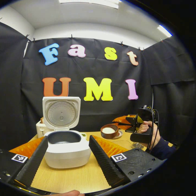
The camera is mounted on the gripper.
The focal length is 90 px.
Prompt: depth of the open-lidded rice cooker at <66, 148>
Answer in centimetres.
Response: 27.3

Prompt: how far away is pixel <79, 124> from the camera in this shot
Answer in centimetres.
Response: 91.3

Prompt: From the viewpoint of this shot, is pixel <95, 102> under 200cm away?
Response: yes

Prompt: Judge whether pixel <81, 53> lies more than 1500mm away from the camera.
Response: no

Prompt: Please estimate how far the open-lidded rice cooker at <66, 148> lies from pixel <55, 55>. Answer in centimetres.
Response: 105.7

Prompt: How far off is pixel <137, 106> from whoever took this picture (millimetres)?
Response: 1143

